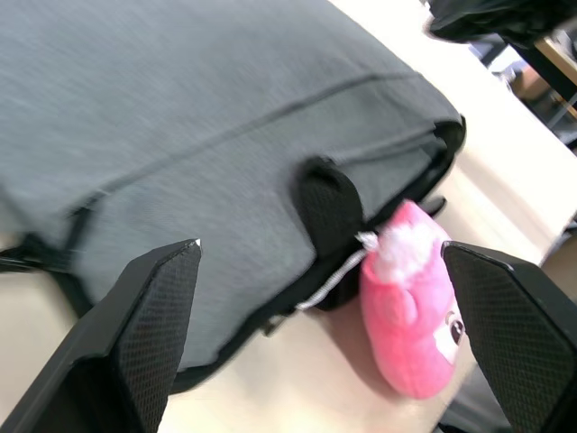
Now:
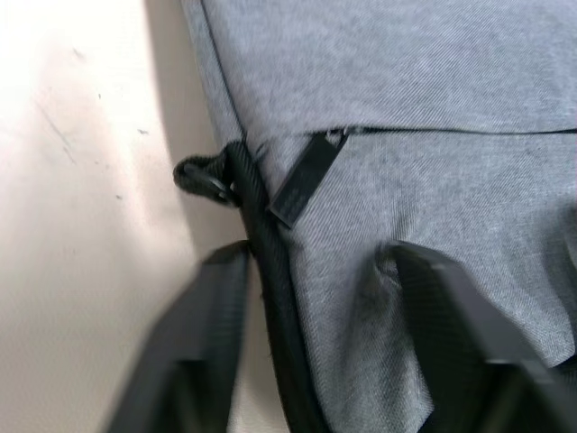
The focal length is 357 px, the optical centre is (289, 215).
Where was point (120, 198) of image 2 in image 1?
out of view
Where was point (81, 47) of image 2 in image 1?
out of view
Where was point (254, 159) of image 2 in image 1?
moved
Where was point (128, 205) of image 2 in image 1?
out of view
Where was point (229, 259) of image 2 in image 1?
on the gripper
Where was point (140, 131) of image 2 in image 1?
out of view
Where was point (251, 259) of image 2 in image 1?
on the gripper
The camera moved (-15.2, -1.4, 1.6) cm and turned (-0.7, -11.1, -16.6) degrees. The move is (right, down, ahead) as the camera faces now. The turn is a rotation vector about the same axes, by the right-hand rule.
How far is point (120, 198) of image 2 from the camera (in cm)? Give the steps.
Same point in image 1: out of view, so can't triangulate
Estimated depth ≈ 11.5 cm
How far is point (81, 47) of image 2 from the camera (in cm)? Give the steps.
Same point in image 1: out of view, so can't triangulate
Estimated depth ≈ 13.4 cm
